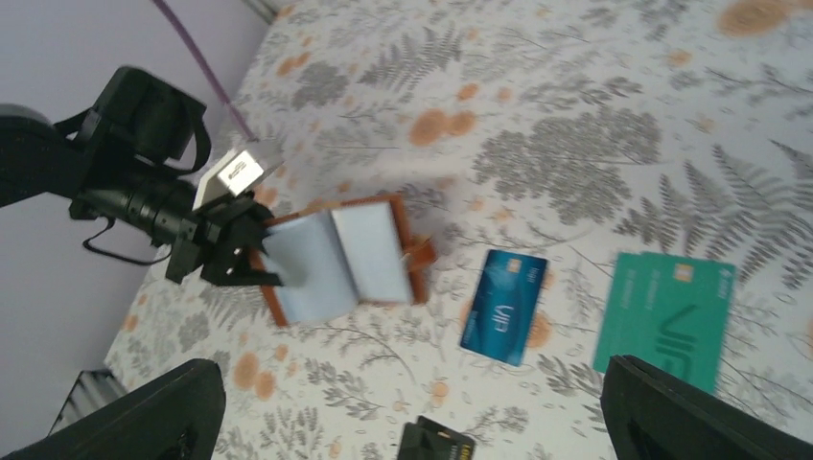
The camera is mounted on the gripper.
1. What's the distance to the brown cover located at (416, 244) from the camera position in meters? Roughly is fine. Return JSON.
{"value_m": 0.35}
2. sideways move needed to align with the blue card located at (503, 307) in meters? Roughly is fine. Return JSON. Positive means right.
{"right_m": 0.07}
3. How far apart sideways are the gripper tips and the teal-green card located at (670, 292), and in what direction in meters? Roughly is fine. Return JSON. Use signs: + is right.
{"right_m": 0.17}
